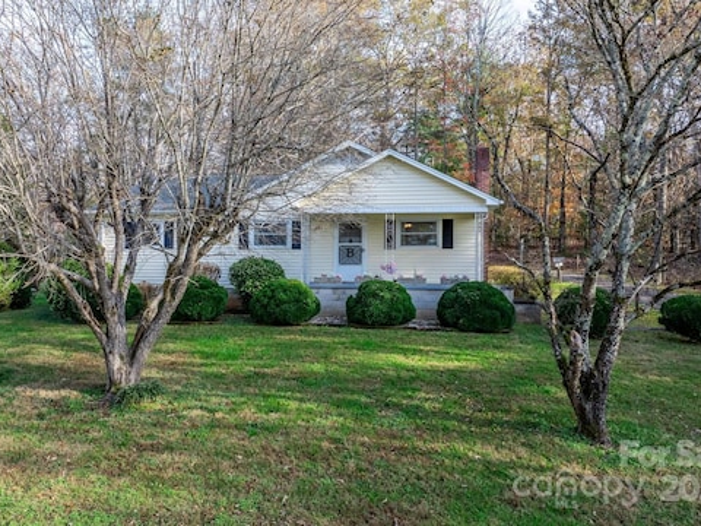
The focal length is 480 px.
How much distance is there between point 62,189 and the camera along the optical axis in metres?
4.51

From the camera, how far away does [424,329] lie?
33.9 feet

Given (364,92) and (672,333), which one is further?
(672,333)

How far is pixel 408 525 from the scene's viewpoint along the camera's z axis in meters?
3.03

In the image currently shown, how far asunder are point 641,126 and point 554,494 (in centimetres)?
296

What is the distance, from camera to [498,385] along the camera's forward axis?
621cm

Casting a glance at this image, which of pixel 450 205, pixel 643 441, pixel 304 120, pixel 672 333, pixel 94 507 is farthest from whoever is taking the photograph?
pixel 450 205

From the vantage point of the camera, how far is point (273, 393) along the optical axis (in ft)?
18.1

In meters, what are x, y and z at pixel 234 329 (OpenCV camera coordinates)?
(-2.47, 1.41, 9.86)

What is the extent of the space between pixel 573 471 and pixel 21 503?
4.04m

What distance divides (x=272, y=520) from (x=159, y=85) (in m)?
4.21

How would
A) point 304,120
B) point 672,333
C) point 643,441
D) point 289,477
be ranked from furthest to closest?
point 672,333, point 304,120, point 643,441, point 289,477

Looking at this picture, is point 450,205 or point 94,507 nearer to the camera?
point 94,507

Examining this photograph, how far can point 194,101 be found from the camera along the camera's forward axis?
15.4 feet

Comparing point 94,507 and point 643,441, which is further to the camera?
point 643,441

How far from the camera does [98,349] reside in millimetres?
7746

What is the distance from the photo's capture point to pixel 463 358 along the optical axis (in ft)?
25.1

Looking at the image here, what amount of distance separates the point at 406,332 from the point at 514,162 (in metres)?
21.2

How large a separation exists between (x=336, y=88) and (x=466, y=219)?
9018 mm

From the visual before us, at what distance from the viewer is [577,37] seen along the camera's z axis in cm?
697

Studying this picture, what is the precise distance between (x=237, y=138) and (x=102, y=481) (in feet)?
11.1

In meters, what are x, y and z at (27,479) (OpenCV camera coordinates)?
(-2.42, 1.63, 3.34)

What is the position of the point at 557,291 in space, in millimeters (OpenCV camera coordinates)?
(7190, 999, 17530)
